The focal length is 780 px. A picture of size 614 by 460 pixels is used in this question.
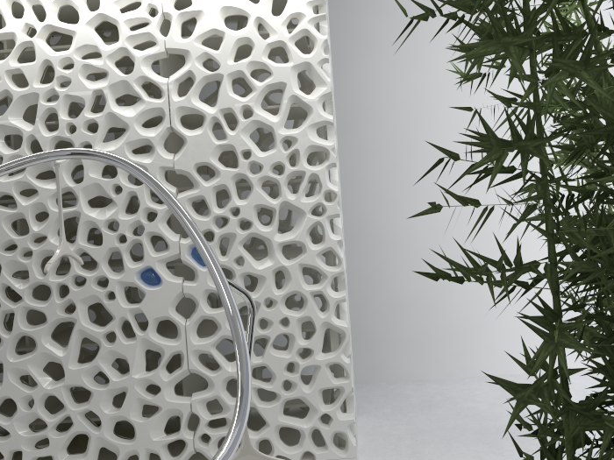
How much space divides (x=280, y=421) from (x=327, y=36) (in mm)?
2418

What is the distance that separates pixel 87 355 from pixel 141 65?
2435 millimetres

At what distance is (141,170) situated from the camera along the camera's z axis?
3995 mm

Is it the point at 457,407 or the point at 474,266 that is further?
the point at 457,407

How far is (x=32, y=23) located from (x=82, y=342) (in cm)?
200

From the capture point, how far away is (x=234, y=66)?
188 inches

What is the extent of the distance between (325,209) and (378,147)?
2.34 metres

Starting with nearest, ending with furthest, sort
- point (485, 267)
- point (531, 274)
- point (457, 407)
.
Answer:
point (485, 267) → point (457, 407) → point (531, 274)

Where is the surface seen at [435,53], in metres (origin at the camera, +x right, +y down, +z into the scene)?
(1.16, -1.59, 6.93)

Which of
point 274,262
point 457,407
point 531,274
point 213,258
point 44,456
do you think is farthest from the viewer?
point 531,274

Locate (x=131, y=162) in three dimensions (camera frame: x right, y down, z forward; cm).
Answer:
(-90, -35, 404)

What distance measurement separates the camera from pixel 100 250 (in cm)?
487

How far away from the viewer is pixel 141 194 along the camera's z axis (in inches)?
191

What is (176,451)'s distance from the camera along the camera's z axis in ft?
17.3

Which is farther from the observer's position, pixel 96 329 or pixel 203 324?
pixel 203 324

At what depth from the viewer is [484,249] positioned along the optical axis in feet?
22.9

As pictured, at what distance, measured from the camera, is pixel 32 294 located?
4.96 meters

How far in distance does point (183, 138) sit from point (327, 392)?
1.95 metres

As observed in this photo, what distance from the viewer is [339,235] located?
482cm

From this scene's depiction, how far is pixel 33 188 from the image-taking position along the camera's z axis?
16.2 feet

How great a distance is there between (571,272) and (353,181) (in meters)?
5.09

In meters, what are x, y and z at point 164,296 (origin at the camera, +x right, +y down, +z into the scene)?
(-0.88, 0.41, 4.86)

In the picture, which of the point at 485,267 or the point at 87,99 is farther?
the point at 87,99
